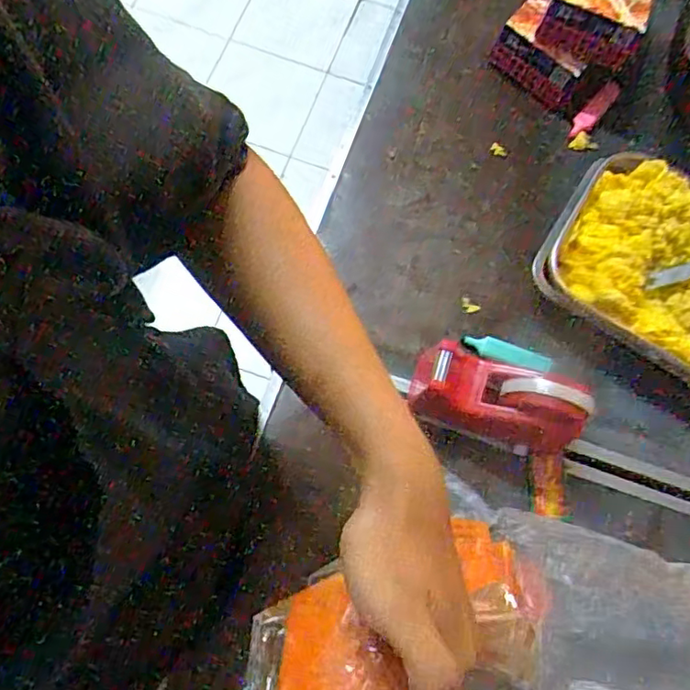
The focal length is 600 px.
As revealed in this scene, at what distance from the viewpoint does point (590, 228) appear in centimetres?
66.7

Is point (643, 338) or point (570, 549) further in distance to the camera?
point (643, 338)

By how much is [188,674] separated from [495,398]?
1.173 ft

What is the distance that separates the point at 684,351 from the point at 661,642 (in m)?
0.278

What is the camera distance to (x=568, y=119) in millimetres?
761

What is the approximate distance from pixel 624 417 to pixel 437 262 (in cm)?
26.1

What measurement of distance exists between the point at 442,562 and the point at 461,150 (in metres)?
0.588

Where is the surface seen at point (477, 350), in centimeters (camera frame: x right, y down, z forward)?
(14.4, 0.6, 65.0)

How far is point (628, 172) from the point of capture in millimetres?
684

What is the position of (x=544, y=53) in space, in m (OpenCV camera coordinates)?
(0.248, -0.362, 0.746)

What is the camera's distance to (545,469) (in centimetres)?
61.7

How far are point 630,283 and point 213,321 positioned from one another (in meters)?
0.446

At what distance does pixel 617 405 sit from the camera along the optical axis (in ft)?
2.087

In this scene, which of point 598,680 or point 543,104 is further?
point 543,104

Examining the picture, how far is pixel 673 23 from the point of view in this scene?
68.1cm

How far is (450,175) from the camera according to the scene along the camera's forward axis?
732mm

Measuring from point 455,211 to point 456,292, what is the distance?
0.367 feet

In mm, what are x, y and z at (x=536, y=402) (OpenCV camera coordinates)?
(175, 53, 549)

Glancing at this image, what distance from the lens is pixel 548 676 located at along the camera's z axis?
1.704 ft

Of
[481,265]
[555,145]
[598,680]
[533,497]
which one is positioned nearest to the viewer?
[598,680]

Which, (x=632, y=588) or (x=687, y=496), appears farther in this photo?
(x=687, y=496)

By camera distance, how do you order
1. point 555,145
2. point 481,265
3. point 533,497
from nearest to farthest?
point 533,497 < point 481,265 < point 555,145

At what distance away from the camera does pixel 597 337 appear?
63.6 cm
